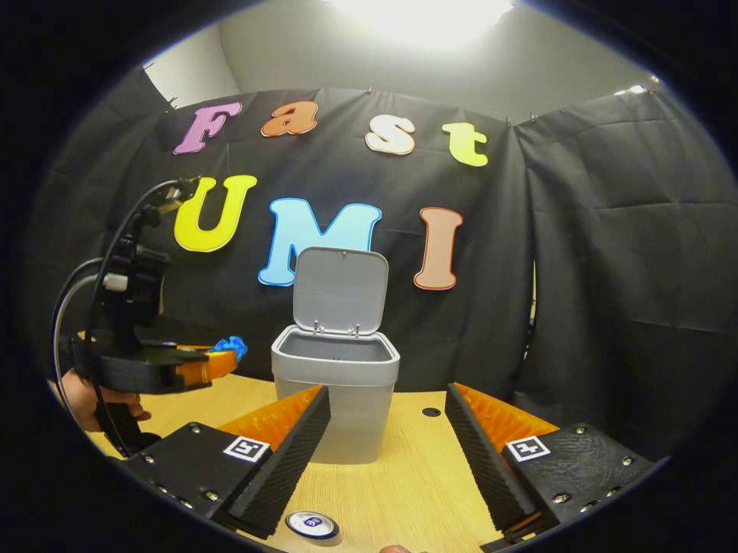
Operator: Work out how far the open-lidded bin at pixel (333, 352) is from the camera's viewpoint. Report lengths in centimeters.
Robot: 51.5
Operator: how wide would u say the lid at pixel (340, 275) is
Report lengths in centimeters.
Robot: 19.2
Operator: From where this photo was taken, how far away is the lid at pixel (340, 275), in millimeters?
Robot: 488
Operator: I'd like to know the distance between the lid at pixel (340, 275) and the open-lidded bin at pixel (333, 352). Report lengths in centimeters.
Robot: 19.5
